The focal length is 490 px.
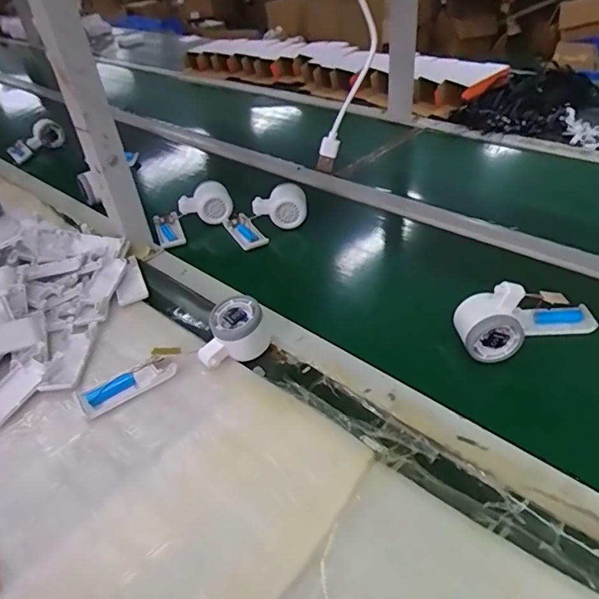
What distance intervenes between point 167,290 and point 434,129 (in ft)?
2.393

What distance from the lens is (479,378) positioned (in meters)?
0.563

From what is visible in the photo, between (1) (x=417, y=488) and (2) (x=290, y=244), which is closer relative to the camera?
(1) (x=417, y=488)

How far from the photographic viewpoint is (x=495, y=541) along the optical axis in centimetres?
37.4

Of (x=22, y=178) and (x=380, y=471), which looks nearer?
(x=380, y=471)

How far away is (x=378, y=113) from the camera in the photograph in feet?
3.796

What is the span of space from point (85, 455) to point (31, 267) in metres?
0.322

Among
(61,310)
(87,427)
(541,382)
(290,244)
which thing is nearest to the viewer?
(87,427)

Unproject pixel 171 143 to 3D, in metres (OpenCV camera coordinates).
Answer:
(-0.292, -0.355, 1.120)

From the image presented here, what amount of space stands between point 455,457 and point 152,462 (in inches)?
10.88

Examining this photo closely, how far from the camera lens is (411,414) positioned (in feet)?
1.560

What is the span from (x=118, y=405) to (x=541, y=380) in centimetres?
46.4

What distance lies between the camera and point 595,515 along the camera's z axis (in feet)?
1.254

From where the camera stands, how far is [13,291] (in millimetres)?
615

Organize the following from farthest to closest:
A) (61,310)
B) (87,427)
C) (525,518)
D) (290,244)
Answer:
(290,244)
(61,310)
(87,427)
(525,518)

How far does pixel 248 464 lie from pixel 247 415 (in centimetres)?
5.4

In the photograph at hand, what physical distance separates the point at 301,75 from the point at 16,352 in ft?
3.780

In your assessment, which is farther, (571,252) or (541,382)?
(571,252)

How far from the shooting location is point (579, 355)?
1.797 ft

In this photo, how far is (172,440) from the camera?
1.547 ft

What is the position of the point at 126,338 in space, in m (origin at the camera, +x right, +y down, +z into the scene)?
(-0.208, 0.046, 0.591)

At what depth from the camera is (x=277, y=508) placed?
1.342ft

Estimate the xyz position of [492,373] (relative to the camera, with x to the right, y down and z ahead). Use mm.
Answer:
(218, 84, 558)
